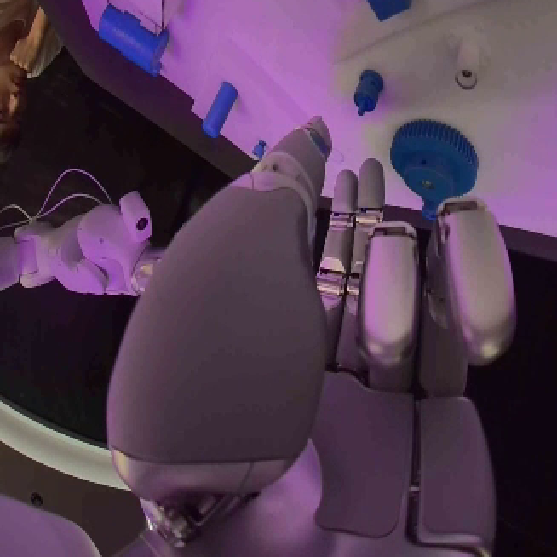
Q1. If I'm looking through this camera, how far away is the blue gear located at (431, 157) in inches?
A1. 4.4 inches.

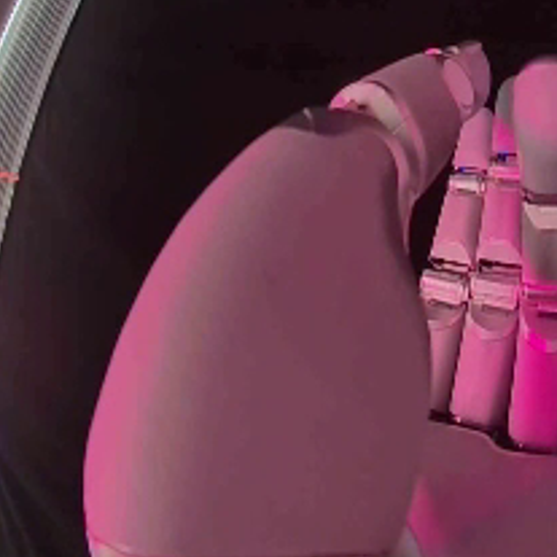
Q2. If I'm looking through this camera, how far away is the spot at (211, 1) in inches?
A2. 37.0 inches.

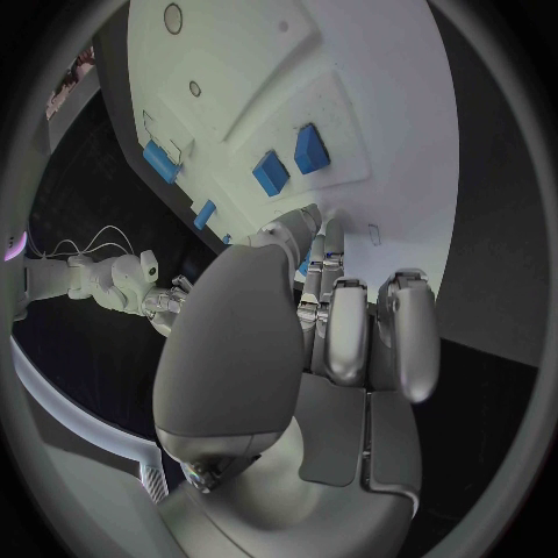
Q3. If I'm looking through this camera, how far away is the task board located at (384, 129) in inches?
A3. 2.3 inches.

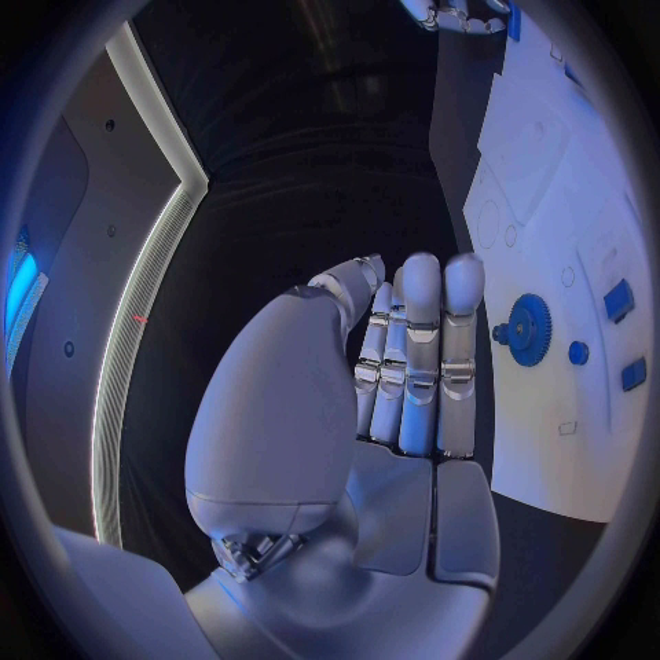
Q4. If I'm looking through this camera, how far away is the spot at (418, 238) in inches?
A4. 29.1 inches.

